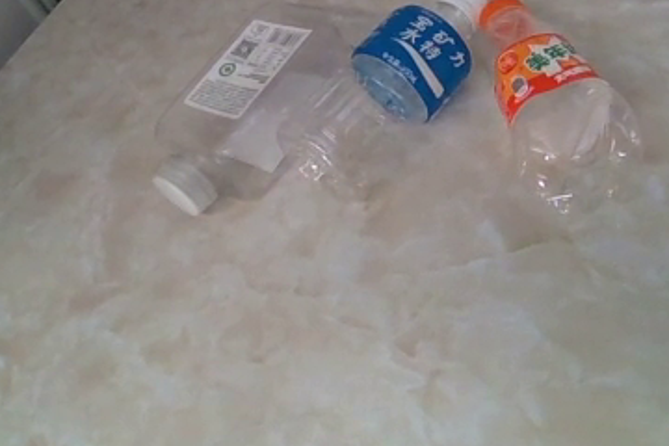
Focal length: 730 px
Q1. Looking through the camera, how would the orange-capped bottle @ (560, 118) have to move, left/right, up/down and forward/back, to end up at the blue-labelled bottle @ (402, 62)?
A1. Left: 7.0 cm, up: 3.3 cm, forward: 7.1 cm.

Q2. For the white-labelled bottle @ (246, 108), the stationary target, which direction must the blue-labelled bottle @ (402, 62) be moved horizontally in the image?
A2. Left.

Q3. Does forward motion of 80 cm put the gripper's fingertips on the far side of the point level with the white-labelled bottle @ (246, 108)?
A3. Yes.

